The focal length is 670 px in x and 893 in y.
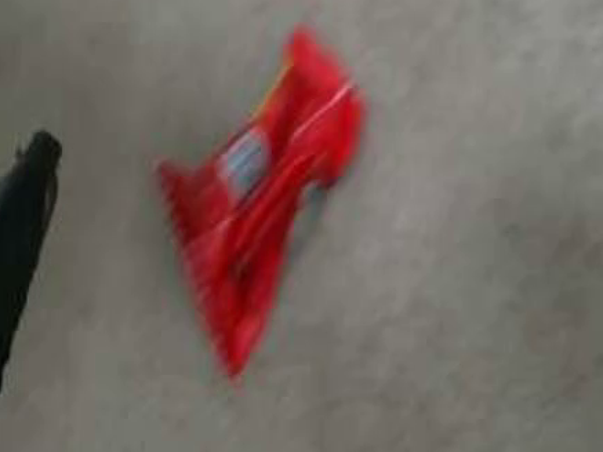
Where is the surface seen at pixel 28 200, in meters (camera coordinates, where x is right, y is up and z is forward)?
(-0.046, 0.003, 0.111)

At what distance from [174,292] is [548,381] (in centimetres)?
11.4

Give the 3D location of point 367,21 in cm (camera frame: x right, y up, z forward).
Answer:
(2.1, 5.0, 21.3)

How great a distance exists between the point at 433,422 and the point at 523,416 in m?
0.027

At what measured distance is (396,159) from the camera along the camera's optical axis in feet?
0.684

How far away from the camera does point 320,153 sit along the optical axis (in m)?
0.201

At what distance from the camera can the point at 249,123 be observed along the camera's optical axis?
0.638 feet

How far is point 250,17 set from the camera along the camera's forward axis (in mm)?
213

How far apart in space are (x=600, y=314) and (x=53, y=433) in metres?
0.167

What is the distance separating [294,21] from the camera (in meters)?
0.213

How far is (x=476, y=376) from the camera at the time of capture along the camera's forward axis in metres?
0.202

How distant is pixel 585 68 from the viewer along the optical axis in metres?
0.211

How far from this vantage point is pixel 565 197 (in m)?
0.207

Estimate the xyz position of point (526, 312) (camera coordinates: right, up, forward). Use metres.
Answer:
(0.068, -0.019, 0.204)

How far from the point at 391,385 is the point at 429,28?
0.085m

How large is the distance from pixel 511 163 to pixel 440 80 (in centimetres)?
2.9

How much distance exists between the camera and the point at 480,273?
20.5cm
